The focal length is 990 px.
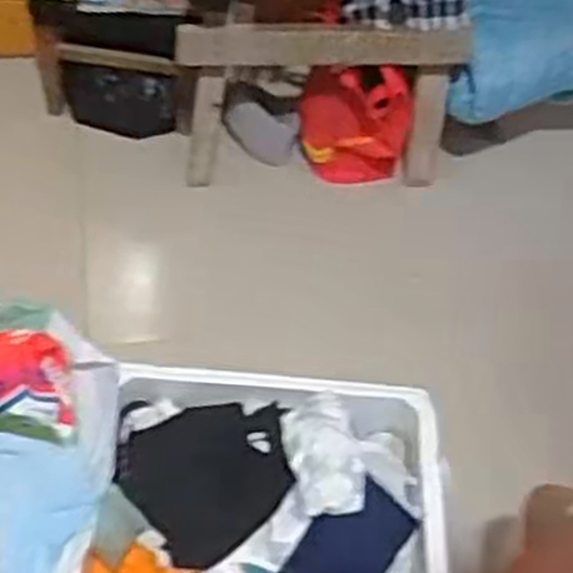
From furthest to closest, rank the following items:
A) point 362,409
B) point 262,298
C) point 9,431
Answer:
point 262,298 → point 362,409 → point 9,431

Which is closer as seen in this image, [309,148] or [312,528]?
[312,528]

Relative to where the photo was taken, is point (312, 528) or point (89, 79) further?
point (89, 79)

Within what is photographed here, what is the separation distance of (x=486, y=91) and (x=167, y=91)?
59.7 centimetres

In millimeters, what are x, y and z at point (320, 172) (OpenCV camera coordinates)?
(66, -221, 1887)

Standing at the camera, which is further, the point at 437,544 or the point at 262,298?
the point at 262,298

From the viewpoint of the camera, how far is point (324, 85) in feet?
5.687

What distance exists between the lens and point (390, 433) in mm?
1312

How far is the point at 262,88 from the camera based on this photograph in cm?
201.0

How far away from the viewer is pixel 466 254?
6.840 ft

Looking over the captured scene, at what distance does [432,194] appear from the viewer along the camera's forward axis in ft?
6.633

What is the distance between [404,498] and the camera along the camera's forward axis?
4.003 ft

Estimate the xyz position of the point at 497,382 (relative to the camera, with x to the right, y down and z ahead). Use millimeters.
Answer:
(449, 201, 2125)

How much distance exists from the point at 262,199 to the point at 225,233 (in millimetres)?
97

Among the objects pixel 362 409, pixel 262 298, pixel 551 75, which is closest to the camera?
pixel 362 409

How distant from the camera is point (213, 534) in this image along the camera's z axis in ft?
3.935

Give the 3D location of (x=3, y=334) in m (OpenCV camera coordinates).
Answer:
(-0.340, 0.057, 1.199)

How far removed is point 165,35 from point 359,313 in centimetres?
69.8

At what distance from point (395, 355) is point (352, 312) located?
0.427 feet

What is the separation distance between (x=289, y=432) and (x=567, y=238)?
1.108 meters

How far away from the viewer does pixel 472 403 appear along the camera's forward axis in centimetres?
211.0

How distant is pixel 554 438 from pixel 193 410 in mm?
1102

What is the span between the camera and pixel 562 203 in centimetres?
210.7
